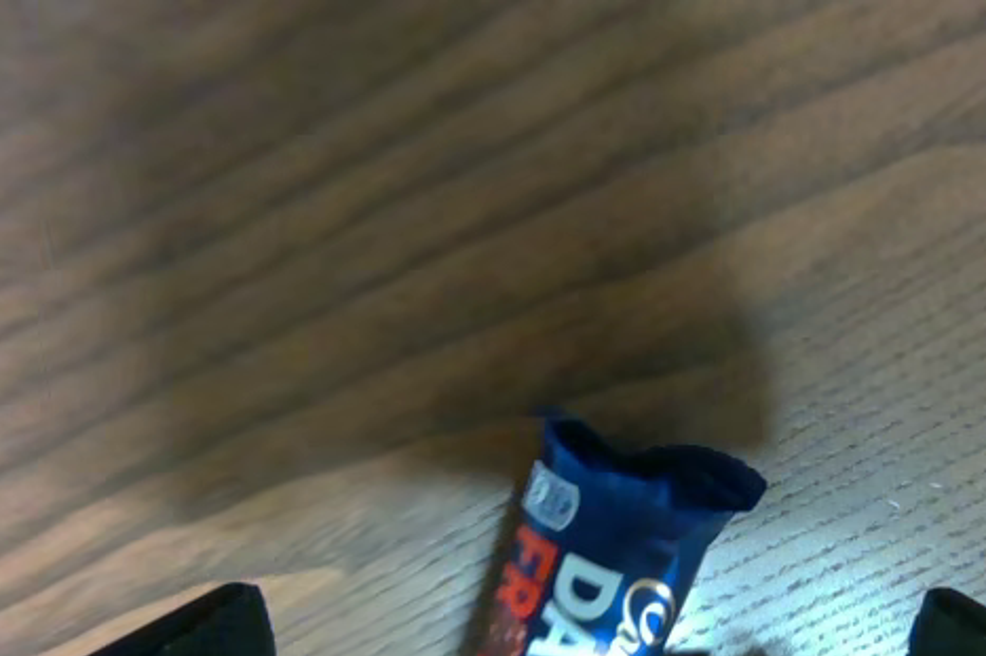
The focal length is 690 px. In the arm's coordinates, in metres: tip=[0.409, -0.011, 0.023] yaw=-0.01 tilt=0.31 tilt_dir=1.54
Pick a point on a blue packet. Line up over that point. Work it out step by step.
Blue packet: at (628, 513)
Spot straight below the gripper: (577, 588)
Offset right in the picture ≈ 0.007 m
Offset up in the picture ≈ 0.012 m
Picture right, in the arm's axes = (cos(yaw), sin(yaw)) = (cos(-0.01), sin(-0.01)) = (1.000, -0.010)
Picture up, in the arm's axes = (-sin(yaw), cos(yaw)) = (0.010, 1.000)
Move = offset right × picture right + offset up × picture up = 0.007 × (1.000, -0.010) + 0.012 × (0.010, 1.000) = (0.007, 0.012) m
Target = tip + move = (0.409, -0.011) + (0.007, 0.012) = (0.416, 0.001) m
Length of the move = √(0.007² + 0.012²) = 0.014 m
Lined up before the move (within 0.02 m)? 0.014 < 0.02, so yes
